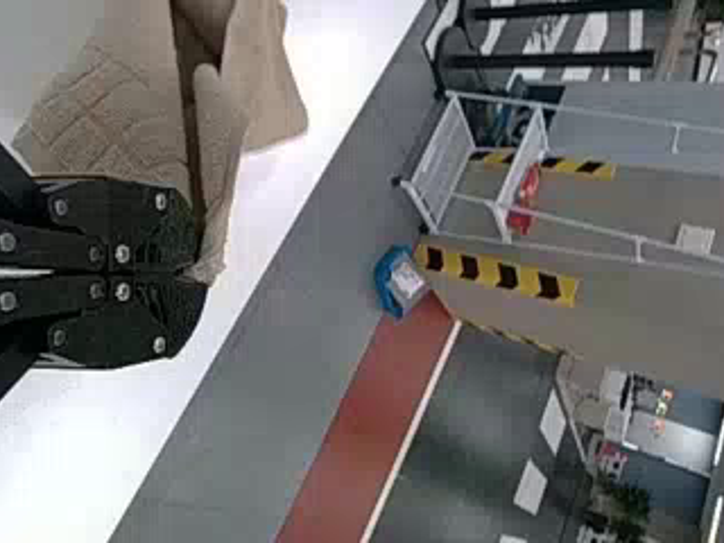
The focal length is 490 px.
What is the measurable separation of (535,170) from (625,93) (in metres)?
0.796

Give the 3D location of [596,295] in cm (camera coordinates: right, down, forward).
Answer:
(96.9, 9.9, 200.5)

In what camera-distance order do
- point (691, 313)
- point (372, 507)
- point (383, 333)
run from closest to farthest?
point (691, 313) < point (383, 333) < point (372, 507)

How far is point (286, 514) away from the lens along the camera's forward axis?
208.3 centimetres

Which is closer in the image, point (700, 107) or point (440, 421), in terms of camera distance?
point (700, 107)

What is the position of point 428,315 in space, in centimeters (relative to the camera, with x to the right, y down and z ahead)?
(38.3, 25.3, 281.4)

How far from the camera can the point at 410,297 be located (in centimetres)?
228.3

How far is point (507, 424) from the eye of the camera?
4715 millimetres

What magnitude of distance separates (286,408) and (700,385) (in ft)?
6.300

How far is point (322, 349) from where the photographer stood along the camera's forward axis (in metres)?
2.038

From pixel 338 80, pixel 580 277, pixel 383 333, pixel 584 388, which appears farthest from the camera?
pixel 584 388

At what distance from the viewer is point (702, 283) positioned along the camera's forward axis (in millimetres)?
1836

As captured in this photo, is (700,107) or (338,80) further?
(700,107)

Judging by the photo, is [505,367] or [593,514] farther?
[593,514]

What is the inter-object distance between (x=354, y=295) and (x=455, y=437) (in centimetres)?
203.0

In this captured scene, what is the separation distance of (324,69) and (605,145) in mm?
2170

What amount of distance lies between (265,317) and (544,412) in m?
5.237

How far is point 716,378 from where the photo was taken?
212.1 centimetres

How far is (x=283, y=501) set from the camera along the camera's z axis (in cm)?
205.2

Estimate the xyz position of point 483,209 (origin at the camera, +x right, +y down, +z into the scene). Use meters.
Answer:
(0.596, -0.307, 2.408)

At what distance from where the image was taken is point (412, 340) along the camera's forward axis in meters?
2.715

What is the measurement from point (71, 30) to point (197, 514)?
168.5 centimetres

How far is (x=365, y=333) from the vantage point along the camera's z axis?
90.24 inches
